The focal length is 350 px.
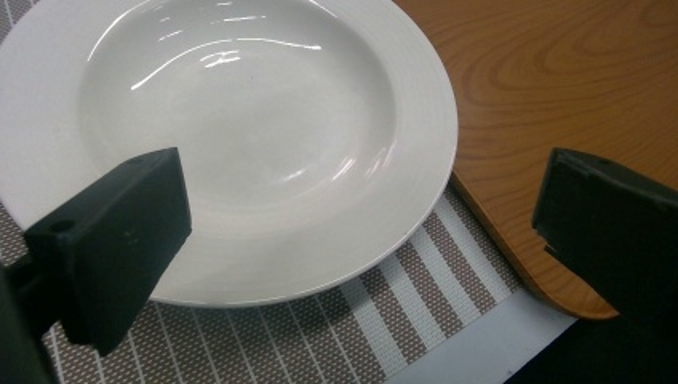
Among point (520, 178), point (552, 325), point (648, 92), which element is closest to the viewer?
point (552, 325)

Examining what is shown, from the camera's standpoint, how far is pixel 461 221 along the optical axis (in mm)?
193

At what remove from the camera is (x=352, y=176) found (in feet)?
0.58

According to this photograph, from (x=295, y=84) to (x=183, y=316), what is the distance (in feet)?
0.45

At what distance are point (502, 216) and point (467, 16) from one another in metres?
0.17

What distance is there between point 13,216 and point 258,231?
87 millimetres

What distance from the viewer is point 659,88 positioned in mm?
264

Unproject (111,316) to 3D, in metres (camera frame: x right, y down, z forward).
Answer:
(-0.040, 0.022, 0.061)

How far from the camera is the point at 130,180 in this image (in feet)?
0.22

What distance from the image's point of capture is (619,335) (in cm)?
17.9

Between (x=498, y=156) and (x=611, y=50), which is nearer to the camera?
(x=498, y=156)

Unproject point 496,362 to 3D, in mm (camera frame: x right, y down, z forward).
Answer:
(75, 81, 164)

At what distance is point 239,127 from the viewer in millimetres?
188

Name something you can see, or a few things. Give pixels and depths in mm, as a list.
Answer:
- plate (242, 130): 187 mm

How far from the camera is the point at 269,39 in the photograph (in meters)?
0.21

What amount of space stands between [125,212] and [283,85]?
0.16 metres

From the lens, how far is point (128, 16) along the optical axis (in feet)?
0.59

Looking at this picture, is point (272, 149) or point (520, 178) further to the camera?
point (520, 178)
